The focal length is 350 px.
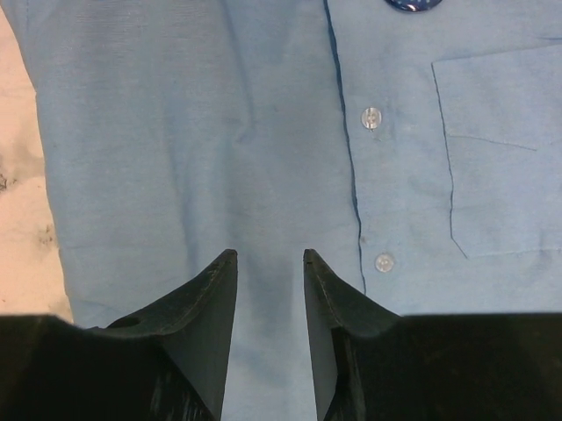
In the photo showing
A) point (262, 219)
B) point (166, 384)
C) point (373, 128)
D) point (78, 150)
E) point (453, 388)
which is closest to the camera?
point (453, 388)

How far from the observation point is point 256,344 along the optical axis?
0.20 m

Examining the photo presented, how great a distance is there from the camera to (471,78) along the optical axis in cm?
21.0

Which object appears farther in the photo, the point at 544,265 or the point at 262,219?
the point at 544,265

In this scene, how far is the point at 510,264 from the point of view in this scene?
21.8 cm

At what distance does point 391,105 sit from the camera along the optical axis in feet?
0.68

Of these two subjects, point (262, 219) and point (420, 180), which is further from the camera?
point (420, 180)

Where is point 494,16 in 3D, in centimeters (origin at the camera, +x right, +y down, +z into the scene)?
(13.0, -12.1, 21.0)

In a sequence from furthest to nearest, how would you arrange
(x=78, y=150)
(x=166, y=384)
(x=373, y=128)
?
(x=373, y=128) → (x=78, y=150) → (x=166, y=384)

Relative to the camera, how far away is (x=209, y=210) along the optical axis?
0.574ft

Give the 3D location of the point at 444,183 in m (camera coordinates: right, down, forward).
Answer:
(0.101, -0.018, 0.214)

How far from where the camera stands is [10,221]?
7.46 inches

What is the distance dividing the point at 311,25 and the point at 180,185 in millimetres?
115

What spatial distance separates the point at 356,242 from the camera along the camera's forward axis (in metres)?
0.21

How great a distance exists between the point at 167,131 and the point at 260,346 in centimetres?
13.1

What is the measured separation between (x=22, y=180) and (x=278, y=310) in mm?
162

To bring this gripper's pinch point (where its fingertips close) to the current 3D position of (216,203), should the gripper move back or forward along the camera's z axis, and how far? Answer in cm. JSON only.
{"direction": "forward", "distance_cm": 2.7}

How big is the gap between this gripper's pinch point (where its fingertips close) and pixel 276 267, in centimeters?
5.1

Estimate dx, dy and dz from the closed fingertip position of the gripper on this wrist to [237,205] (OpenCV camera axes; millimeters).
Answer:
(-18, -23, 30)

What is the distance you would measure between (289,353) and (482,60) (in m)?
0.22

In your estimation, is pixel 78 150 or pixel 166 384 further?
pixel 78 150

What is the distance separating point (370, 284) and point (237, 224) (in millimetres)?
95

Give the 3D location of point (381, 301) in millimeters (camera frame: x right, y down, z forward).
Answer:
(63, 57, 220)

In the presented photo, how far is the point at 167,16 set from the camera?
0.16 m

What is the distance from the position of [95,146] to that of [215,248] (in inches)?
2.90

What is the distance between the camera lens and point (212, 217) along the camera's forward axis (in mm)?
176

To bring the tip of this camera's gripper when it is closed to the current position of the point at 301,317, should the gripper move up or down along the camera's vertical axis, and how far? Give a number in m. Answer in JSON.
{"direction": "down", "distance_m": 0.044}
